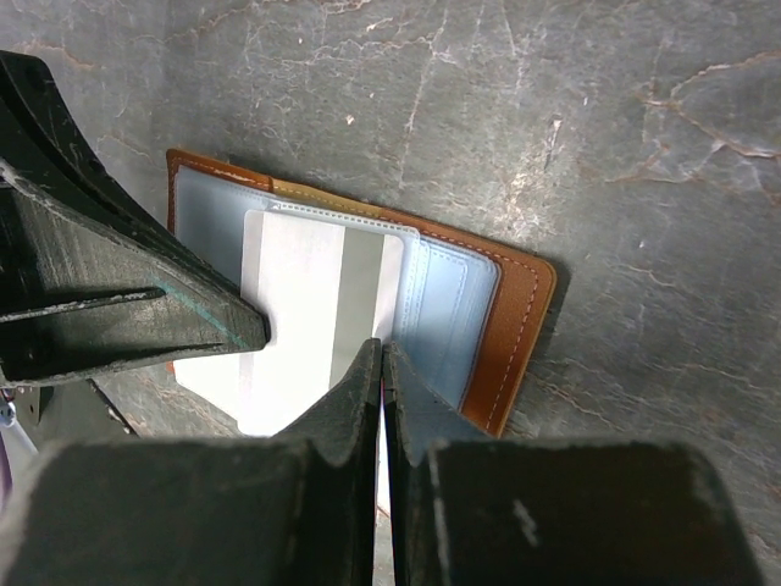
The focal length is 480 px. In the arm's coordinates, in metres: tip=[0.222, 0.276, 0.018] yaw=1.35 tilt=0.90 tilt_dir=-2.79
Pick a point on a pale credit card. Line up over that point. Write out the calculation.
Pale credit card: at (323, 280)
Where the gripper would land: (399, 343)
Offset right in the picture ≈ -0.021 m
Offset up in the picture ≈ 0.022 m
Picture right, in the arm's axes = (cos(yaw), sin(yaw)) = (cos(1.35), sin(1.35)) = (0.219, 0.976)
Picture up, in the arm's axes = (-sin(yaw), cos(yaw)) = (-0.976, 0.219)
Move = offset right × picture right + offset up × picture up = -0.021 × (0.219, 0.976) + 0.022 × (-0.976, 0.219) = (-0.026, -0.016) m
New position = tip + move = (0.222, 0.276) + (-0.026, -0.016) = (0.196, 0.260) m
Distance to move = √((-0.026)² + (-0.016)²) = 0.031 m
Lined up already (within 0.02 m)? 0.031 ≥ 0.02, so no
